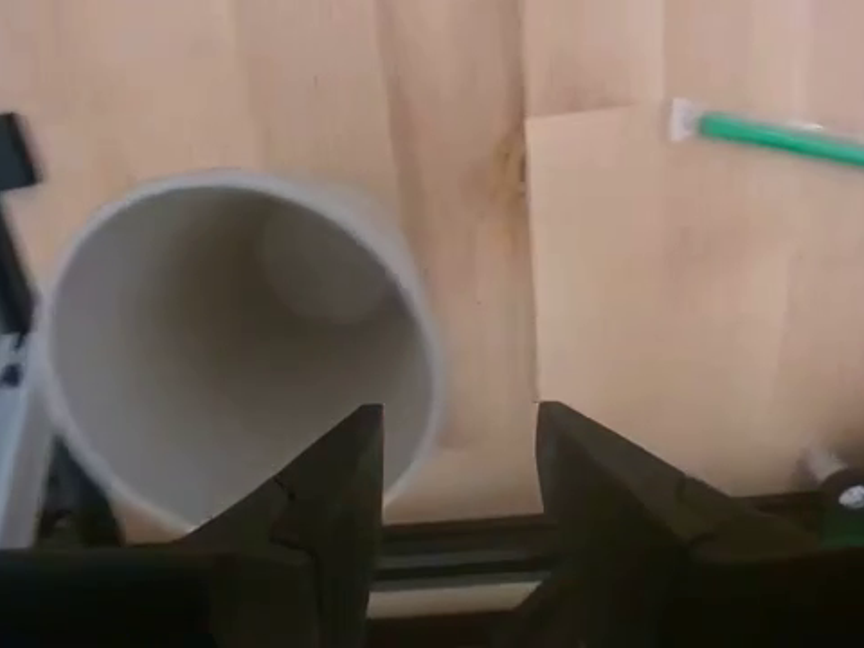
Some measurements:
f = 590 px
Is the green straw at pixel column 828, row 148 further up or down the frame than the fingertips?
Up.

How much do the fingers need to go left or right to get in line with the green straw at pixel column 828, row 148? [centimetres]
13.2 centimeters right.

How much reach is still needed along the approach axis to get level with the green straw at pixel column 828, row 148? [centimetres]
11.1 centimeters.

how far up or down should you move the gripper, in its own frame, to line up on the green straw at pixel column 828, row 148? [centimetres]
4.4 centimeters up.

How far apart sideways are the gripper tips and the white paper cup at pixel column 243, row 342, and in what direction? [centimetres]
6.6 centimeters left.

